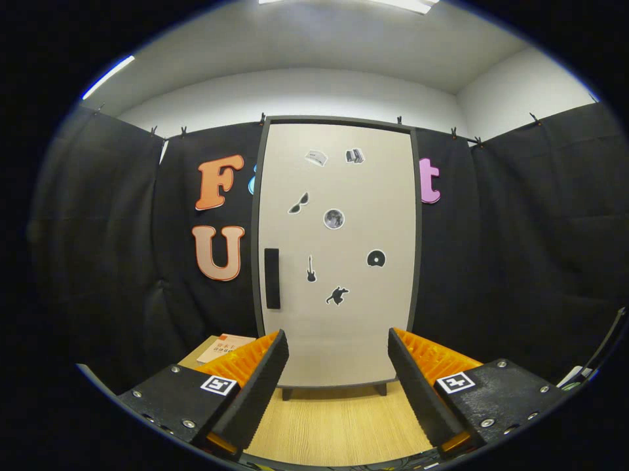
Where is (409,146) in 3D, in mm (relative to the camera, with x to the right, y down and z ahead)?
(226, -255, 446)

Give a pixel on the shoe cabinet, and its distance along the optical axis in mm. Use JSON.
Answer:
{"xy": [336, 255], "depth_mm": 446}

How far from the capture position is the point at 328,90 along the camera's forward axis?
116.2cm

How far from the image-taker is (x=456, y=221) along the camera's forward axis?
41.63 inches

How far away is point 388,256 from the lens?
446 mm

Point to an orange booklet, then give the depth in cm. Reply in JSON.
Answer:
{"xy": [225, 347], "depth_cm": 72.4}

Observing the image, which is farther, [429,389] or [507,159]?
[507,159]

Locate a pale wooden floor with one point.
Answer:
(337, 425)

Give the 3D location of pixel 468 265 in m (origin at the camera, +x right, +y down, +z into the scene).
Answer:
(0.916, 0.203, 1.039)

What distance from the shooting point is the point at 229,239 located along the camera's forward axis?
100.6 cm

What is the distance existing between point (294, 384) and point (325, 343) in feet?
0.65

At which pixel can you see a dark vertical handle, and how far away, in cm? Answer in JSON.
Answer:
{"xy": [272, 278], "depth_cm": 42.9}

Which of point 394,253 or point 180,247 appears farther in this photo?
point 180,247

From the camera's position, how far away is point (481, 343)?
2.934ft

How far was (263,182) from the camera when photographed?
1.458ft

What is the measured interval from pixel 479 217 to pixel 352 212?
1.11 meters

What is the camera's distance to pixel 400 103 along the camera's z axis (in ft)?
3.83

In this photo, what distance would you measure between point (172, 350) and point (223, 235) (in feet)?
2.84

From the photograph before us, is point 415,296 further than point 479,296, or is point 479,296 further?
point 479,296

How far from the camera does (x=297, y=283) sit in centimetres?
44.5

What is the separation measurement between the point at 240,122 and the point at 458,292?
1.79 meters
